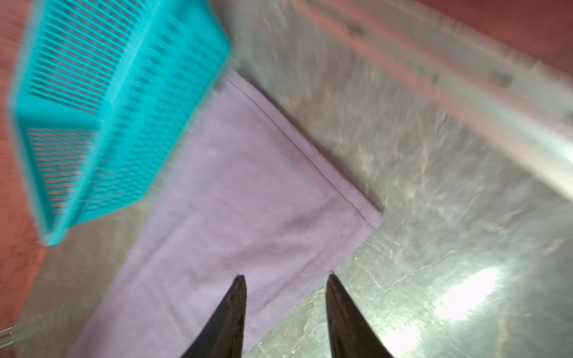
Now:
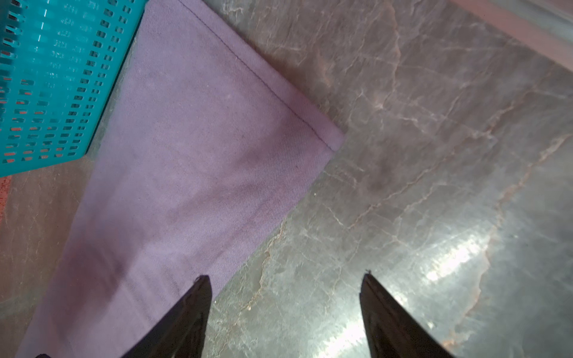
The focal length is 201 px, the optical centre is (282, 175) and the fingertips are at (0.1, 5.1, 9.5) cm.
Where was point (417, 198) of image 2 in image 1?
[445, 272]
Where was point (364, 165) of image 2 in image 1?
[399, 240]
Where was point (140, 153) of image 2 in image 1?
[197, 205]
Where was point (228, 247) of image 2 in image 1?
[277, 296]
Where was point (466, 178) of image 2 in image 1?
[485, 261]
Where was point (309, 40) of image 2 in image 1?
[352, 136]
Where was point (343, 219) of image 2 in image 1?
[381, 283]
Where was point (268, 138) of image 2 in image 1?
[317, 210]
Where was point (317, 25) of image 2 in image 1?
[359, 125]
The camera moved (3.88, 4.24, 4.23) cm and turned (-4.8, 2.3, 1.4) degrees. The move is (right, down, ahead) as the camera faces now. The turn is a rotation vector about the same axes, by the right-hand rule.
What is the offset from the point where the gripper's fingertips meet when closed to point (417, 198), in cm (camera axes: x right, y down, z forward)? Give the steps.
Same point in image 1: (445, 272)
Lens distortion: small, but non-square pixels can throw off triangulation
Depth ≈ 13.0 cm
Right of the camera = (x − centre x) × depth / focal length = (417 − 282) × 13.0 / 201 = 8.7 cm
Down from the camera = (y − centre y) × depth / focal length = (198 − 175) × 13.0 / 201 = 1.5 cm
From the fingertips = (right, down, depth) − fingertips = (8.7, 1.5, 13.0) − (0.1, 5.1, 9.5) = (8.6, -3.6, 3.5) cm
Is that point where the fingertips would close? no
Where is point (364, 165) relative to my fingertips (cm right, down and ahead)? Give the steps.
Same point in image 1: (399, 240)
Lens distortion: small, but non-square pixels can throw off triangulation
Depth ≈ 14.2 cm
Right of the camera = (x − centre x) × depth / focal length = (364 − 282) × 14.2 / 201 = 5.8 cm
Down from the camera = (y − centre y) × depth / focal length = (165 − 175) × 14.2 / 201 = -0.7 cm
From the fingertips = (right, down, depth) − fingertips = (5.8, -0.7, 14.2) − (0.1, 5.1, 9.5) = (5.7, -5.8, 4.7) cm
Is that point where the fingertips would close? no
